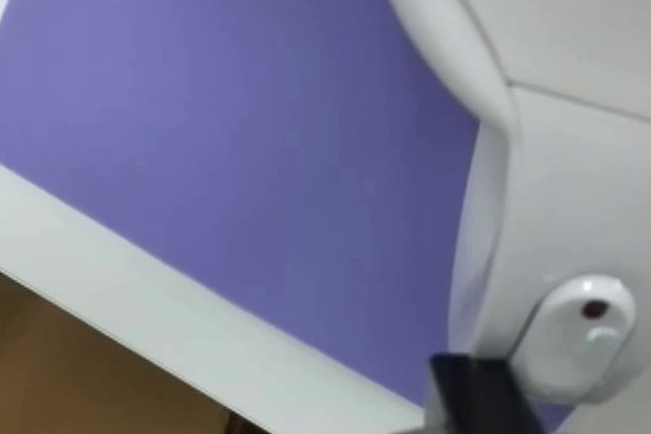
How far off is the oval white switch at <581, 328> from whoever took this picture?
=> Its depth is about 0.160 metres.
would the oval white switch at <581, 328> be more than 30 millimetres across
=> No.
